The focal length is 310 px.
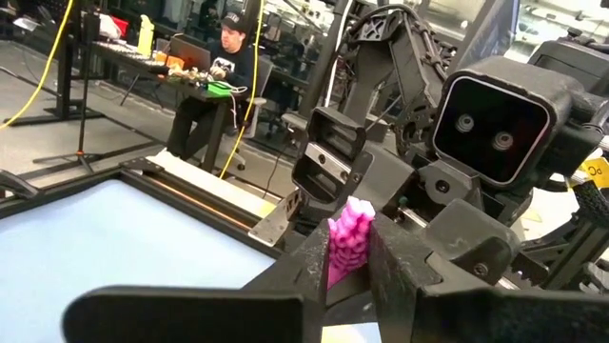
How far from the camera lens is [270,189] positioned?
2.58 m

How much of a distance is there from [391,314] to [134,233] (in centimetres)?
50.3

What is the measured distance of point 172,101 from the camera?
358.9 centimetres

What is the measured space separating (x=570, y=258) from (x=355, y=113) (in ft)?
1.15

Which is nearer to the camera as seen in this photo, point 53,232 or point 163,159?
point 53,232

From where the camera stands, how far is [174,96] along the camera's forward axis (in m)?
3.57

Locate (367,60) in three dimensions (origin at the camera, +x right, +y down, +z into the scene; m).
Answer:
(0.086, -0.163, 0.439)

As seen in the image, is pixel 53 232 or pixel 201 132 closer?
pixel 53 232

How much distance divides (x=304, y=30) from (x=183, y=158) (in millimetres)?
1773

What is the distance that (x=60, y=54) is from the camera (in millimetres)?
2053

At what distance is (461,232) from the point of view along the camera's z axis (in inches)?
5.03

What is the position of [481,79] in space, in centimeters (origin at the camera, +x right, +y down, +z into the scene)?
(8.0, -4.4, 14.1)

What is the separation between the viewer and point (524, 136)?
0.13m

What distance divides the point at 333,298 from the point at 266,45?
3380mm

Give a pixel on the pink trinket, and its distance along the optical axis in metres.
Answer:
[347, 237], 0.099 metres

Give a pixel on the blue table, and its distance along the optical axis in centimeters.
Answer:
(115,237), 45.9 centimeters

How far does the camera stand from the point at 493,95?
0.14m

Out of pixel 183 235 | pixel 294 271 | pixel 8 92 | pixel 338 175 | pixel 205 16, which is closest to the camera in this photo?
pixel 294 271

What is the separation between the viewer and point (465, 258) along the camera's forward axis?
0.12m
